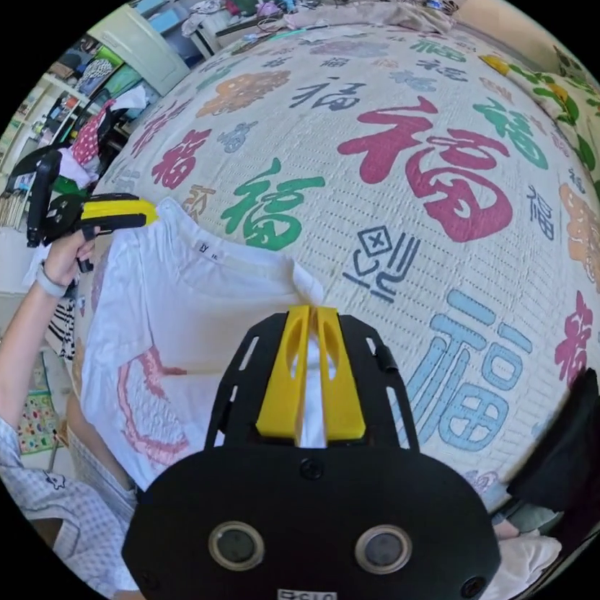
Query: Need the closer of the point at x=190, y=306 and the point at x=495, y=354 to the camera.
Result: point at x=495, y=354
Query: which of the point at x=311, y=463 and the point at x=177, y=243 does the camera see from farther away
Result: point at x=177, y=243
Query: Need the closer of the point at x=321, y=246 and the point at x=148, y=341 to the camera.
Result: point at x=321, y=246
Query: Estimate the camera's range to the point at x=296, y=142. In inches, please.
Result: 8.4
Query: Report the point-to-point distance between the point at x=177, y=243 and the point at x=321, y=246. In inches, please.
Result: 7.4
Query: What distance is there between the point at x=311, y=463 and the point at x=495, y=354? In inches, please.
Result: 8.0
